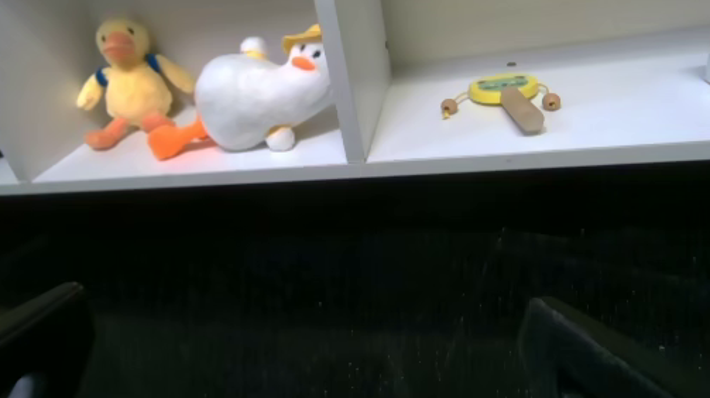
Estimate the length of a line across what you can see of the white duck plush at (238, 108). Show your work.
Actual size: about 7.5 cm
Edge pixels: (228, 55), (247, 149)
Size in pixels = sqrt((247 - 228)^2 + (149 - 55)^2) = 96 px
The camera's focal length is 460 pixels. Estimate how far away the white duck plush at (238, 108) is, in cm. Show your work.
Distance from the camera = focal length * actual size / size in pixels = 460 * 7.5 / 96 = 35.9 cm
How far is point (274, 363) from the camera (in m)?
0.296
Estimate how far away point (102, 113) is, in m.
0.496
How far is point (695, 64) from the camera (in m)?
0.348
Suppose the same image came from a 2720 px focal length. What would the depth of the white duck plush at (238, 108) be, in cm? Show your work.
Distance from the camera = focal length * actual size / size in pixels = 2720 * 7.5 / 96 = 212.5 cm
